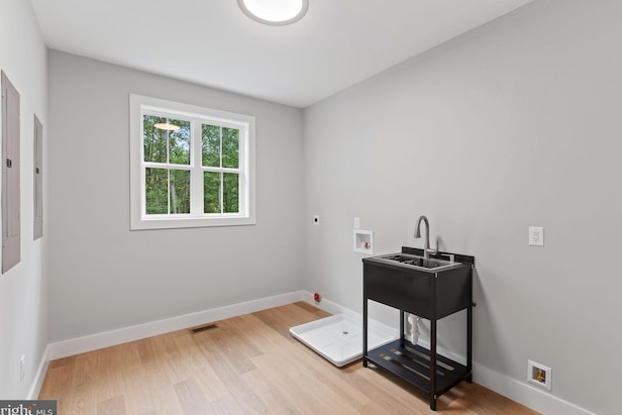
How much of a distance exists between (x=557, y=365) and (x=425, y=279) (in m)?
0.88

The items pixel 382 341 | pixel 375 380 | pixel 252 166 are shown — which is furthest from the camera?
pixel 252 166

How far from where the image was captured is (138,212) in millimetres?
2894

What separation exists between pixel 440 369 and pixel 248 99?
324cm

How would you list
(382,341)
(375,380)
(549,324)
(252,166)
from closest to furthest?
(549,324)
(375,380)
(382,341)
(252,166)

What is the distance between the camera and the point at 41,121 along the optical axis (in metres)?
2.21

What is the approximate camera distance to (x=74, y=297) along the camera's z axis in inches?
102

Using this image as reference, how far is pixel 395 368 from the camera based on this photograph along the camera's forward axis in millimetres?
2249

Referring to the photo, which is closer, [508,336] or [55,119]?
[508,336]

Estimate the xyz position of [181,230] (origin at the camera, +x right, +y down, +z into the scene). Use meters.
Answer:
(-1.33, 0.24, 3.14)

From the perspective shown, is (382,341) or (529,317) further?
(382,341)

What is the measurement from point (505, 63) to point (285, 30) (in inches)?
59.7

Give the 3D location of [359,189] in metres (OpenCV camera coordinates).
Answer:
(0.50, -0.19, 3.17)

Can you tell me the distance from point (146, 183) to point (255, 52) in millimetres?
1658

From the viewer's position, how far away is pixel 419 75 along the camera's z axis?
2.58m

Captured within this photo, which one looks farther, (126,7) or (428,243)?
(428,243)

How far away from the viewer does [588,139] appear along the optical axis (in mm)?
1718

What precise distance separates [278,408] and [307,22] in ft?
8.35

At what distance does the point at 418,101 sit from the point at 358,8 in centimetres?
94

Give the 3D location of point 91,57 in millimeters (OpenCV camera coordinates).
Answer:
(-1871, -1281, 2618)

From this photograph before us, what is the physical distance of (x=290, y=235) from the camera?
395 centimetres

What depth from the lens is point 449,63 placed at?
93.2 inches

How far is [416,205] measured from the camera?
8.58 ft
